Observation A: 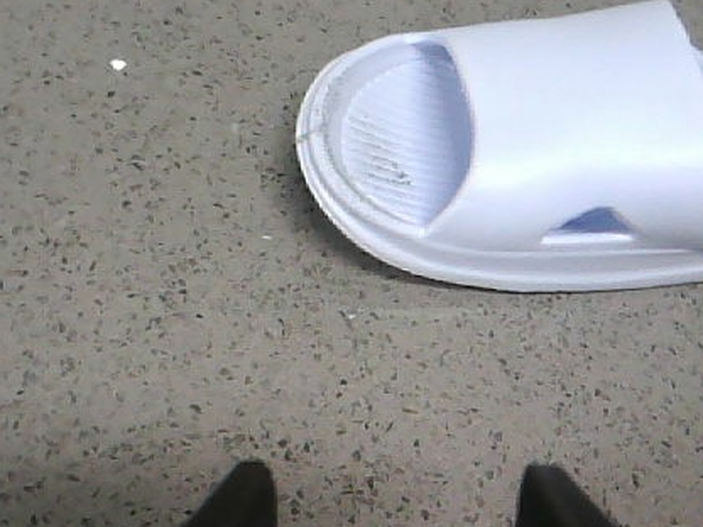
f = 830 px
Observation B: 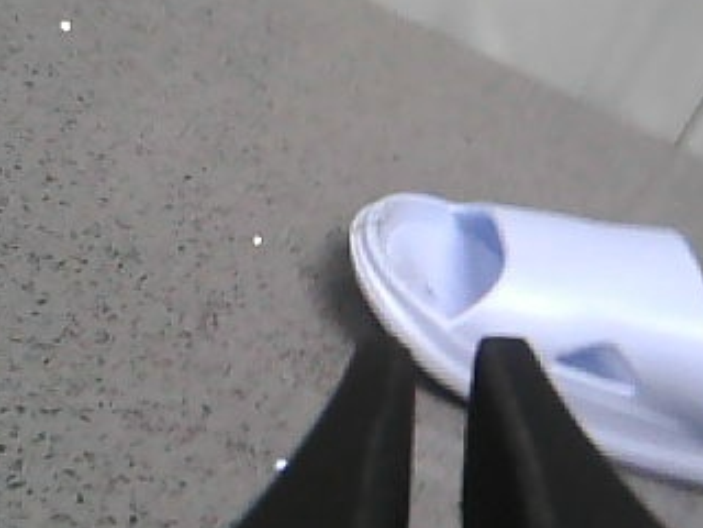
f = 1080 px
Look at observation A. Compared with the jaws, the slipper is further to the right in the image.
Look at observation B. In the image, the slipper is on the right.
